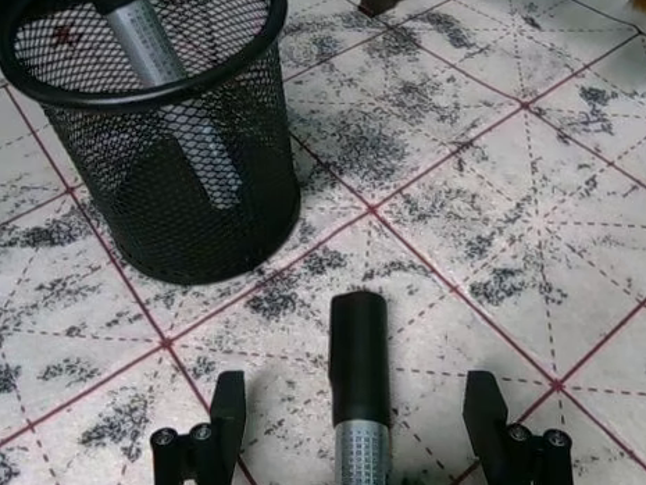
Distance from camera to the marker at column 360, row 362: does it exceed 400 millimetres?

No.

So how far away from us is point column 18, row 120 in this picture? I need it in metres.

0.279 metres.

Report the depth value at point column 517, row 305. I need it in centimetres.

20.9 centimetres.

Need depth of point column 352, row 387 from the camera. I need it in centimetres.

17.7 centimetres.

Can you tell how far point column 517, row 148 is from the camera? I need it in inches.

10.0 inches.

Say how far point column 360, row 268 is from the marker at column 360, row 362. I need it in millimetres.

50 millimetres.

